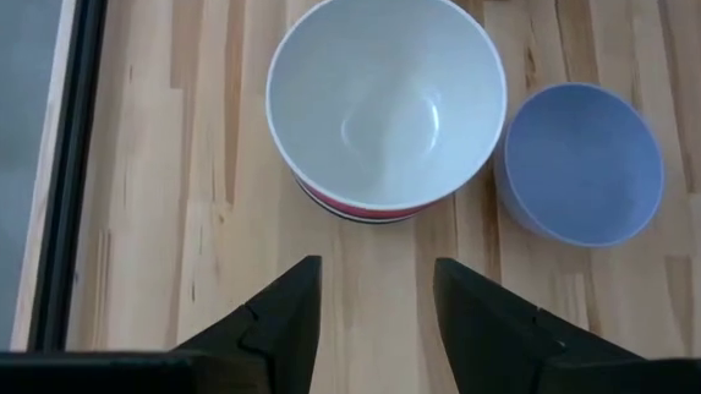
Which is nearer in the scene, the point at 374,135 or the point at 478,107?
the point at 478,107

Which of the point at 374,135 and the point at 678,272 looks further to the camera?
the point at 678,272

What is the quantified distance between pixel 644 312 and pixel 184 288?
463mm

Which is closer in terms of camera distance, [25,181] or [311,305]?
[311,305]

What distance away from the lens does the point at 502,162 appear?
34.8 cm

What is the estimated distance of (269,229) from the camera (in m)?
0.385

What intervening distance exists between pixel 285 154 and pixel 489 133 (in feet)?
0.414

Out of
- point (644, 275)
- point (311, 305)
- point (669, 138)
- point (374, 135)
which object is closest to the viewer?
point (311, 305)

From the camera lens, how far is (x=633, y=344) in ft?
1.299

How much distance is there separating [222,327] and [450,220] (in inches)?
14.19

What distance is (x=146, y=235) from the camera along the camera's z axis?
0.373 metres

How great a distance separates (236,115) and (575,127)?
1.117 feet

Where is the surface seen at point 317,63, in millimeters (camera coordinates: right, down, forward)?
(-23, -91, 272)

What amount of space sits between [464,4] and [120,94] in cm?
38.9

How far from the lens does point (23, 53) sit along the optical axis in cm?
131.3

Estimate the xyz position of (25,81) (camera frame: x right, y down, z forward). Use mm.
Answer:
(-1068, -379, 1292)

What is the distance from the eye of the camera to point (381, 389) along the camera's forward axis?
364mm

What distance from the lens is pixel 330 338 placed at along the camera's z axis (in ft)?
1.211

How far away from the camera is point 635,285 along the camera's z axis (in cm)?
41.0

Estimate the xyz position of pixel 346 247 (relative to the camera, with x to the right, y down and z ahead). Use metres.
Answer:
(-0.004, 0.050, 0.389)

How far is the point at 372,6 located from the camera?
10.31 inches

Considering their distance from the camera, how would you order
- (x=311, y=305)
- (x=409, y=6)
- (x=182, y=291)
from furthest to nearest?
1. (x=182, y=291)
2. (x=409, y=6)
3. (x=311, y=305)

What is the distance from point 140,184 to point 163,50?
0.144 metres
